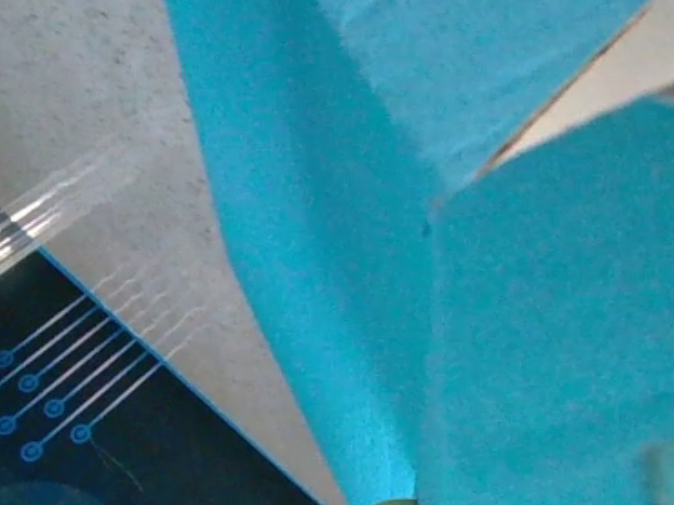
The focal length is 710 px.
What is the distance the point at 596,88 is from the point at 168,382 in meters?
0.647

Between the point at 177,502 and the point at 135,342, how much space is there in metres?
0.168

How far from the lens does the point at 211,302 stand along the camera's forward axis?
1.409ft

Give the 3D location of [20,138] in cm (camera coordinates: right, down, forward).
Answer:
(-20.4, -7.3, 48.9)

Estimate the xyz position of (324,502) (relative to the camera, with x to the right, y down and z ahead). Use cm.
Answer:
(-1.0, 21.0, 59.5)

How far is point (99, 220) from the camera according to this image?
1.598 feet

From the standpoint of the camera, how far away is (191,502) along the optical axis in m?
0.667

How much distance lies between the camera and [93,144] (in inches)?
15.21

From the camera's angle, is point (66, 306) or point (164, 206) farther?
point (66, 306)

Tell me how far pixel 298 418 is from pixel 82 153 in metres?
0.207

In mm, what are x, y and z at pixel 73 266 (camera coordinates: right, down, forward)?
(-233, 13, 664)

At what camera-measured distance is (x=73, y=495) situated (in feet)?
2.180

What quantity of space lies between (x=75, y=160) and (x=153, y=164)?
10.8 cm

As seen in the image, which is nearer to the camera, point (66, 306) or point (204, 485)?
point (204, 485)

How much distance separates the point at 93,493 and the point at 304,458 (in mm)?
243

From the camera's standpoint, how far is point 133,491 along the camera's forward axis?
0.669 metres

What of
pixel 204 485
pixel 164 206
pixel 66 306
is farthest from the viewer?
pixel 66 306

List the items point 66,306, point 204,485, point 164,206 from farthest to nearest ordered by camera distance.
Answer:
point 66,306
point 204,485
point 164,206

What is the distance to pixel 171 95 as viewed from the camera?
279mm

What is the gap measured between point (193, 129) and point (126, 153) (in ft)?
0.286

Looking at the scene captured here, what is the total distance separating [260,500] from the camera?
2.203 feet

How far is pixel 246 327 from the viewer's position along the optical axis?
0.411 metres
